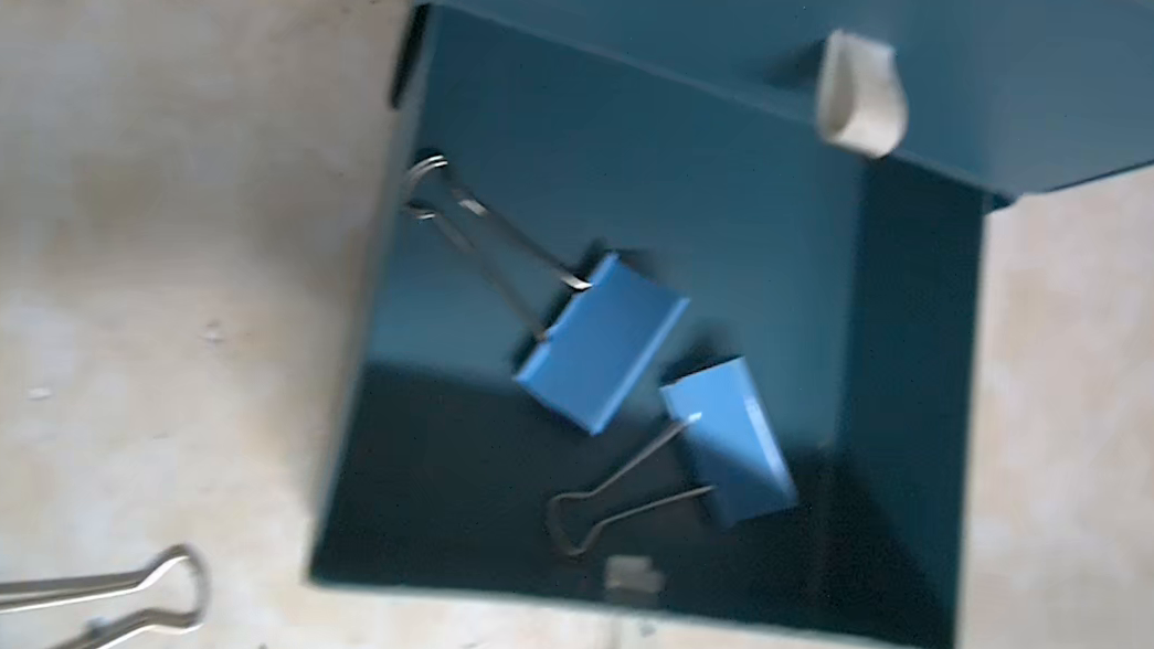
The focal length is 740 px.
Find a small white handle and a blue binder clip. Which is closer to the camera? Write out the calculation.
Small white handle: pixel (863, 112), depth ≈ 15.3 cm
Blue binder clip: pixel (715, 411), depth ≈ 25.9 cm
Compare the depths: 15.3 < 25.9
Closer: small white handle
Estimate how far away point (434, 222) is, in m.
0.244
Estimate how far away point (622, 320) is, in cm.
24.5
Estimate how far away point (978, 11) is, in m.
0.147
